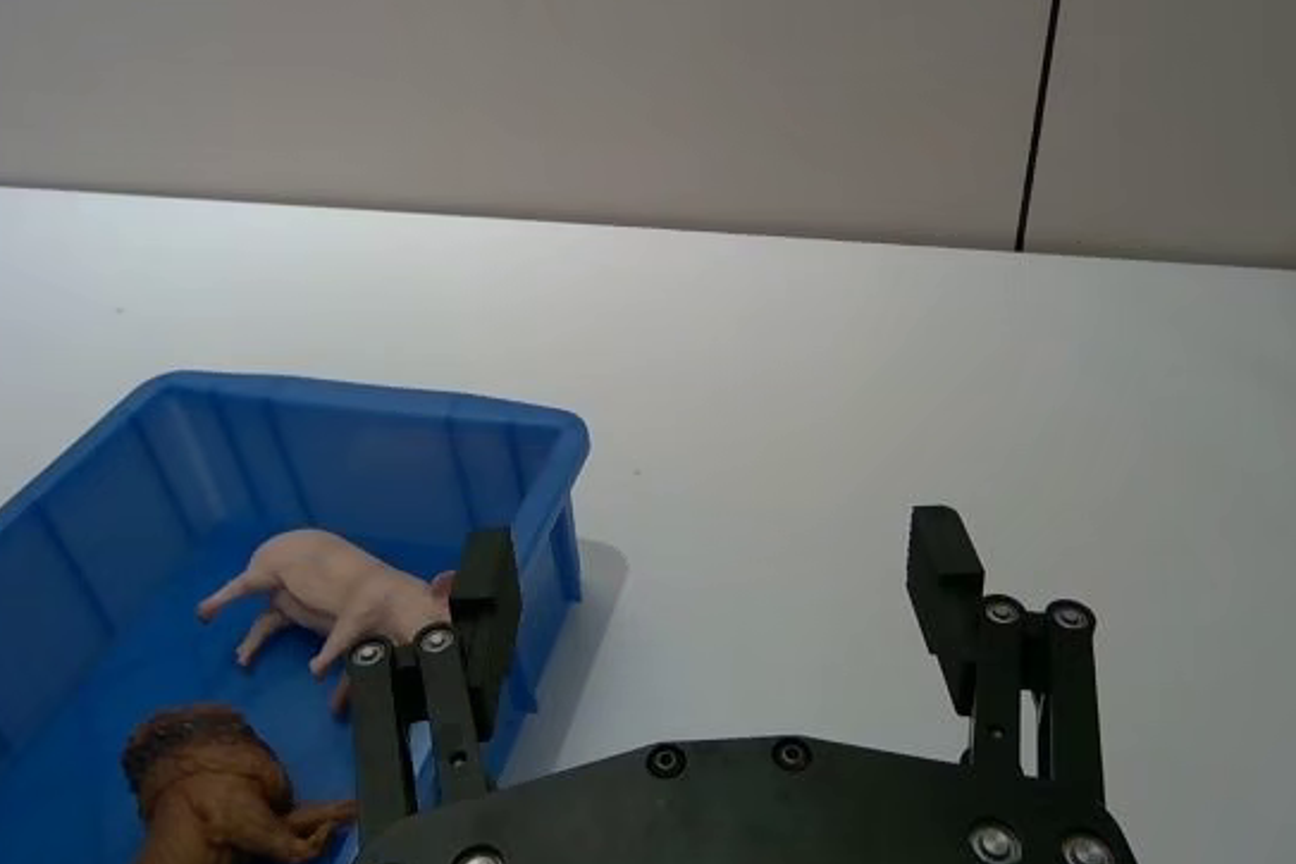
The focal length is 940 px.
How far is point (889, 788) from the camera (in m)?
0.110
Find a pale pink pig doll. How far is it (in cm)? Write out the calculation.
Location: (325, 588)
Edges: (314, 674), (336, 534)
Apparent span = sqrt((336 - 314)**2 + (674 - 534)**2) = 142 px
Actual span ~ 4.9 cm
Depth = focal length * actual span / apparent span = 940 * 4.9 / 142 = 32.4 cm
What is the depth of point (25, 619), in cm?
30.3
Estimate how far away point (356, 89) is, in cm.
58.7
